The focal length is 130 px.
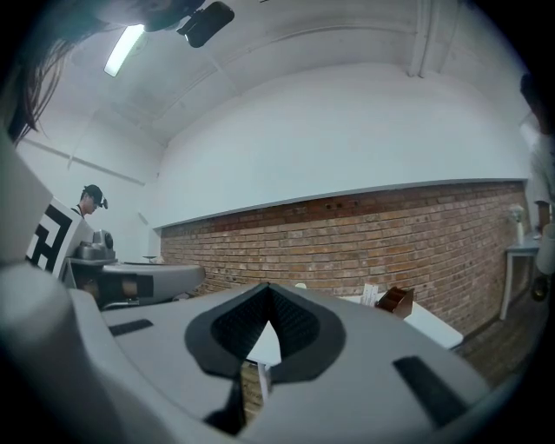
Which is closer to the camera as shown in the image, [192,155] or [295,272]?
[295,272]

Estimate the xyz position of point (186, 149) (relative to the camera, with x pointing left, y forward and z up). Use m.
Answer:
(1.309, 1.511, 1.059)

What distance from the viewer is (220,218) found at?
1.22 m

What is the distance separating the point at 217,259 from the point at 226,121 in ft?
5.21

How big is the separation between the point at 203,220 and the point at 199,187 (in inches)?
13.92

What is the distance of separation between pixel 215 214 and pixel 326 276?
3.278ft

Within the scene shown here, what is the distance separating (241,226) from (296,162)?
26.77 inches

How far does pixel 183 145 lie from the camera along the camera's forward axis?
1576 mm

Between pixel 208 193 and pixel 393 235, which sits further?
pixel 208 193

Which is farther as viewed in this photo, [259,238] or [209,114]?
[209,114]

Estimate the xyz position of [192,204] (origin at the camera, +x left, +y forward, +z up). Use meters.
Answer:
(0.876, 1.202, 0.179)

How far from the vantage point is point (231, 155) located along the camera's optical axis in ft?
3.69

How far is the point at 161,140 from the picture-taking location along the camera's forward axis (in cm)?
181.8

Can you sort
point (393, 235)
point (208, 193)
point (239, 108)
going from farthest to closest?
point (239, 108), point (208, 193), point (393, 235)

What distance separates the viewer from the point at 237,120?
47.95 inches

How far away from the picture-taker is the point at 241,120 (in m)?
1.20

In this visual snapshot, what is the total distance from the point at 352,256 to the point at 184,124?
300.2 cm

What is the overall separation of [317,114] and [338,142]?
1.195 ft

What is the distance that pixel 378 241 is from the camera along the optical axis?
2.457ft

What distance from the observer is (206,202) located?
3.699 feet

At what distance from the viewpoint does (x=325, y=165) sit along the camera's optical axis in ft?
2.68

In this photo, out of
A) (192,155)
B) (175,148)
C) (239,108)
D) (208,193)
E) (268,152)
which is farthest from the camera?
(175,148)

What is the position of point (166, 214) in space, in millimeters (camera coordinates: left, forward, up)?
(1435, 1385, 99)
